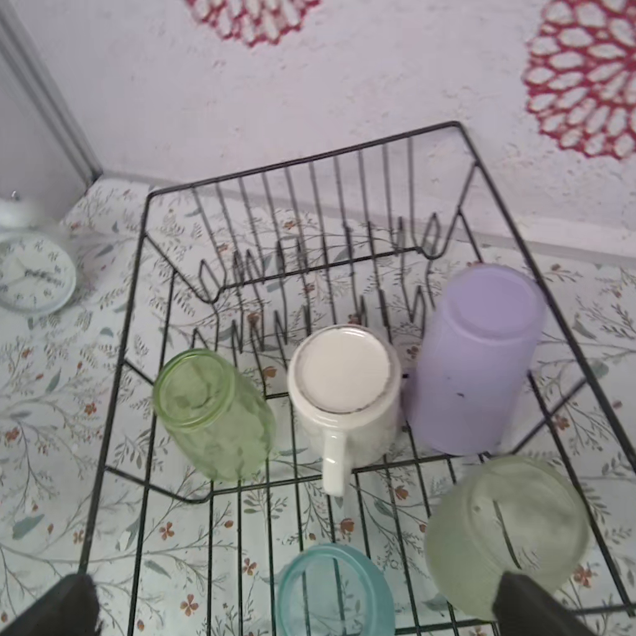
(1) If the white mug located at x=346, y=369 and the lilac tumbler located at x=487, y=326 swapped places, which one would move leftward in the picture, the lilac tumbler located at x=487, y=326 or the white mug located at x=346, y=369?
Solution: The lilac tumbler.
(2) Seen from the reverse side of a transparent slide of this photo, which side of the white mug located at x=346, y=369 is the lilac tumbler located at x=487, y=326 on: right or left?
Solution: Left.
